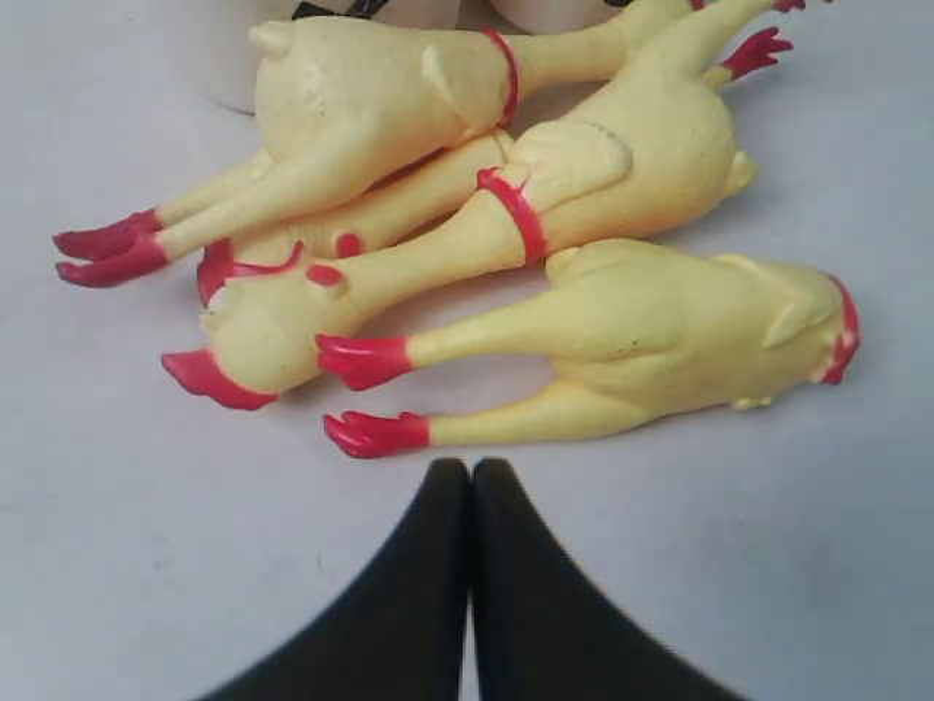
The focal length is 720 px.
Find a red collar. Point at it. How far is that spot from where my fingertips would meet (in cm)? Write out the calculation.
Where the fingertips would meet: pixel (474, 509), depth ≈ 12.0 cm
Red collar: pixel (848, 339), depth ≈ 30.2 cm
Forward = object depth - fingertip depth = 30.2 - 12.0 = 18.2 cm
Right of the fingertips ≈ 15.8 cm
Down from the fingertips ≈ -2.3 cm
Straight-line distance = √(forward² + right² + down²) = √(18.2² + 15.8² + (-2.3)²) = 24.2 cm
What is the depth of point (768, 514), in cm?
32.7
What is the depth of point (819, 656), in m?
0.300
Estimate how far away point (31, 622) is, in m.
0.273
